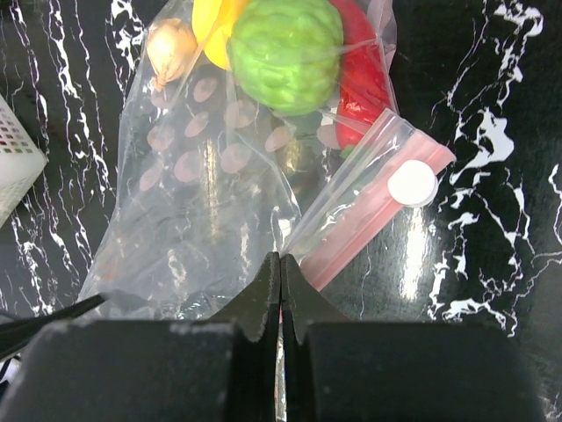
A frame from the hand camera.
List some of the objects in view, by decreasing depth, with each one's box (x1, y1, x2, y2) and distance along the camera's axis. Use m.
white plastic basket: [0, 96, 47, 227], 0.411 m
yellow onion: [147, 18, 198, 91], 0.286 m

